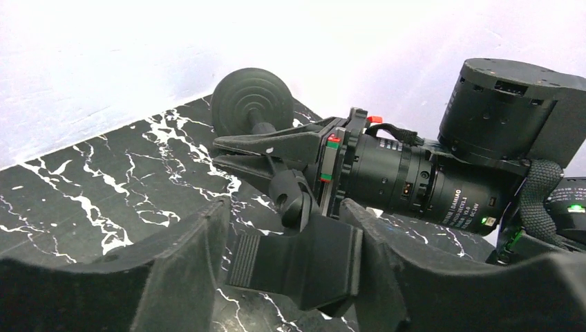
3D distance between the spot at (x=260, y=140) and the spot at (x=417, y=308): 0.160 m
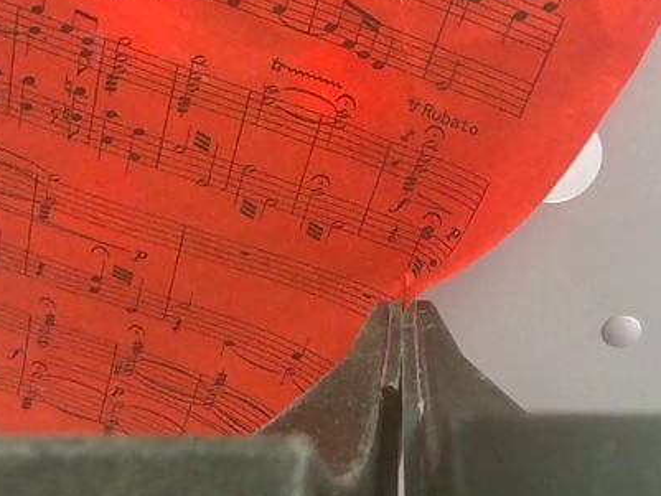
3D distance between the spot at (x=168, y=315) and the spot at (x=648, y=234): 0.106 m
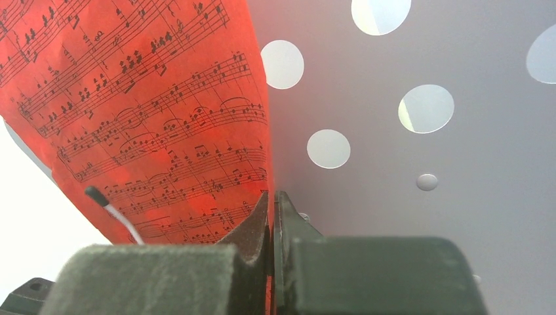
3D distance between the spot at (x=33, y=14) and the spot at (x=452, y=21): 0.174 m
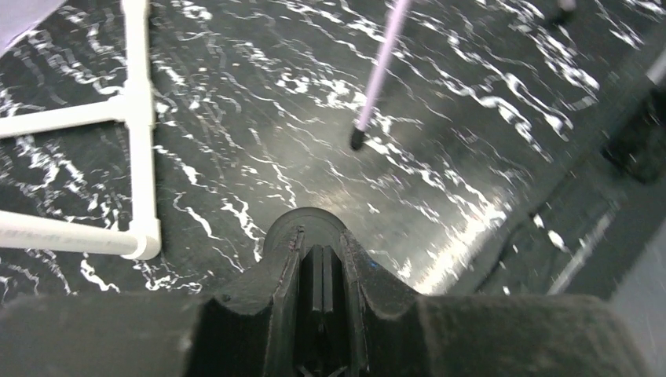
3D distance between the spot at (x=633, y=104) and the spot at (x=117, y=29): 0.741 m
